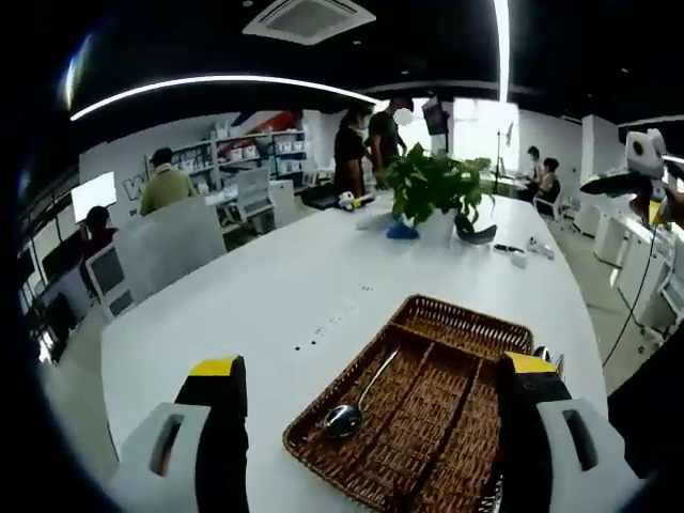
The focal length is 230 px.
[request] distance camera point [351, 323]
Use a full sentence.
[reply] Point [351, 323] lies at roughly 0.439 meters from the camera.
[request] For this image, determine the depth of point [511, 281]. Use a full sentence.
[reply] Point [511, 281] has a depth from the camera of 0.528 meters.
[request] Distance, point [511, 281] to point [414, 78]? Use a full sentence.
[reply] The vector from point [511, 281] to point [414, 78] has a length of 4.927 meters.
[request] Tell me how much more distant point [239, 114] is than point [485, 248]. Use a full sentence.
[reply] The range offset of point [239, 114] beyond point [485, 248] is 3.163 meters.
[request] Point [239, 114] to point [297, 299], how far? Use a full sentence.
[reply] Point [239, 114] and point [297, 299] are 5.627 meters apart.
[request] Work out how far point [297, 299] is from the camera's viewpoint. Use a full sentence.
[reply] Along the camera's viewing axis, point [297, 299] is 0.513 meters out.
[request] What depth does the camera see point [529, 195] at? Use a full sentence.
[reply] Point [529, 195] has a depth from the camera of 2.353 meters.
[request] What distance separates point [414, 78] from the camera? Use a full sentence.
[reply] Relative to the camera, point [414, 78] sits at a depth of 3.449 meters.
